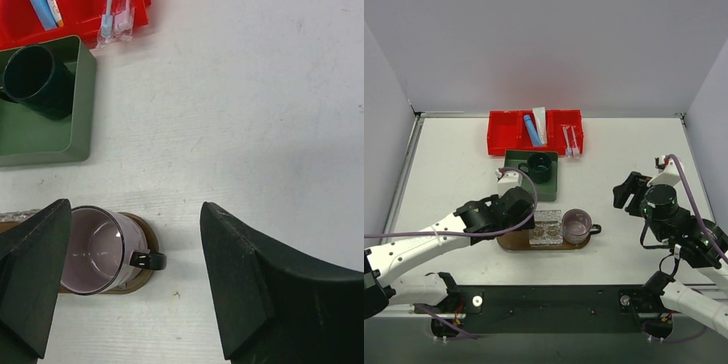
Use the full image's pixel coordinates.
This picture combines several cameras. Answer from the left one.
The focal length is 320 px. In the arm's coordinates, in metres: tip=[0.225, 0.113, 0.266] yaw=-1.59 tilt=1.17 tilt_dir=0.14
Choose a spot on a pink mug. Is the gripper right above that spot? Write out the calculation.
Pink mug: at (98, 250)
Spot straight below the gripper: (211, 238)
Gap right in the image ≈ -0.138 m
Gap up in the image ≈ -0.015 m
Image right, in the arm's axes = (cos(yaw), sin(yaw)) = (cos(-1.59), sin(-1.59)) = (-0.019, -1.000)
Image up, in the arm's axes = (-sin(yaw), cos(yaw)) = (1.000, -0.019)
Move = gap right × image right + gap up × image up = -0.138 × (-0.019, -1.000) + (-0.015) × (1.000, -0.019) = (-0.012, 0.138) m
New position = tip + move = (0.225, 0.113) + (-0.012, 0.138) = (0.213, 0.251) m
Length of the move = √((-0.012)² + 0.138²) = 0.139 m
Lined up (within 0.02 m)? 0.139 ≥ 0.02, so no
